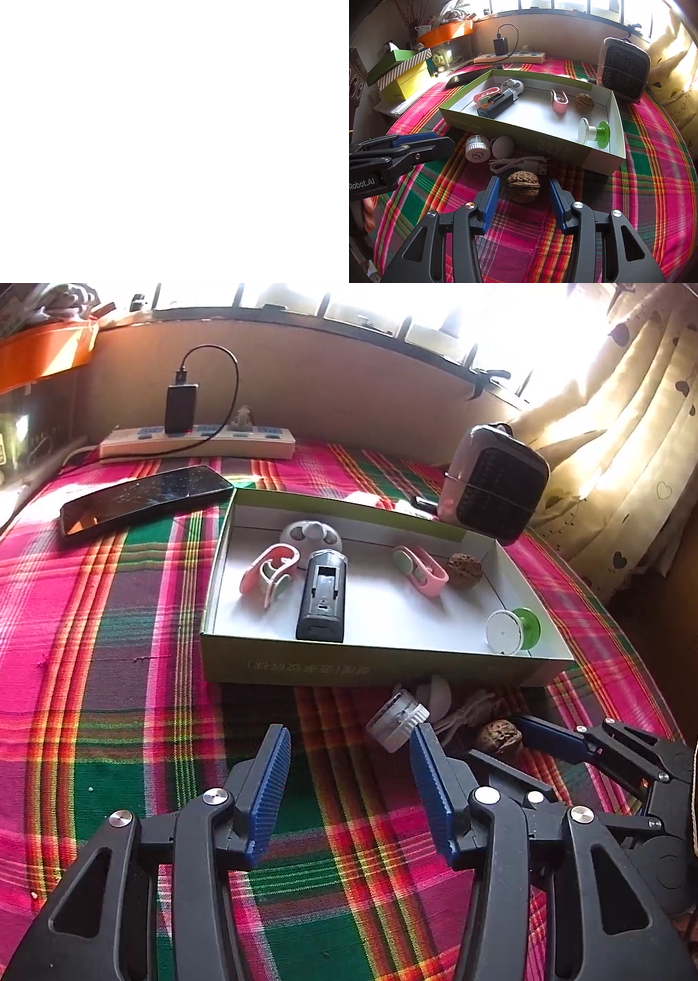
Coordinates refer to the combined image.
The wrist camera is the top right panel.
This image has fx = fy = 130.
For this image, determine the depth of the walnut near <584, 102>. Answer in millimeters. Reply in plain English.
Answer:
The estimated depth of the walnut near <584, 102> from the camera is 175 mm.
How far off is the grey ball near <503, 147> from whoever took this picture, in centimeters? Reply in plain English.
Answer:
In this image, the depth of the grey ball near <503, 147> is roughly 13.4 cm.
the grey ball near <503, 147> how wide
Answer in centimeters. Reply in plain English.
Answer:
For the grey ball near <503, 147>, the width is 2.3 cm.
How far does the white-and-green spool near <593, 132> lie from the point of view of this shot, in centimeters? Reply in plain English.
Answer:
Measured from the camera, the white-and-green spool near <593, 132> is 13.0 cm away.
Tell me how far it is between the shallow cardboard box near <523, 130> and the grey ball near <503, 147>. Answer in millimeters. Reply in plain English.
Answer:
The distance of the shallow cardboard box near <523, 130> from the grey ball near <503, 147> is about 26 mm.
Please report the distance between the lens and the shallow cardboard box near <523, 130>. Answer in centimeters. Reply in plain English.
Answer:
The shallow cardboard box near <523, 130> sits 12.7 cm from the camera.
